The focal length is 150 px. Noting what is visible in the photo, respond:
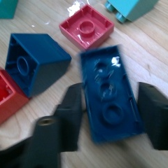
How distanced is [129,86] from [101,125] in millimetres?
32

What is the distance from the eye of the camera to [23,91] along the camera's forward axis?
0.110 m

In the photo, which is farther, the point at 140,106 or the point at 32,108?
the point at 32,108

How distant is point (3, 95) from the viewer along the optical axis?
4.13 inches

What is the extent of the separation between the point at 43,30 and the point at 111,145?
110mm

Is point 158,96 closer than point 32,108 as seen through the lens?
Yes

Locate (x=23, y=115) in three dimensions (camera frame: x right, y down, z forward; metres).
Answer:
(-0.044, 0.023, 0.114)

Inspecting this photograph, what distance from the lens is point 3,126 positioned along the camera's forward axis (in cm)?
11.3

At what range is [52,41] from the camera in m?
0.117

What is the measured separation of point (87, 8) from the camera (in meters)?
0.124

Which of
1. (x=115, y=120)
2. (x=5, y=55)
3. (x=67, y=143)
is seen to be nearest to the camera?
(x=67, y=143)

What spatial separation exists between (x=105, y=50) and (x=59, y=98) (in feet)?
0.162

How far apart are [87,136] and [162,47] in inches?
3.64

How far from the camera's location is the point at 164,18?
0.130 m

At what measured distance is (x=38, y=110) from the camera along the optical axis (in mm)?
114

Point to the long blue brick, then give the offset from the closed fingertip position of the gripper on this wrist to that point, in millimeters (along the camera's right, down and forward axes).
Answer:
(108, 94), offset (-2, 1, -8)

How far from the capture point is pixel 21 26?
0.142 m

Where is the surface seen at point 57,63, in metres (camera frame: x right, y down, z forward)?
(-0.017, -0.014, 0.105)
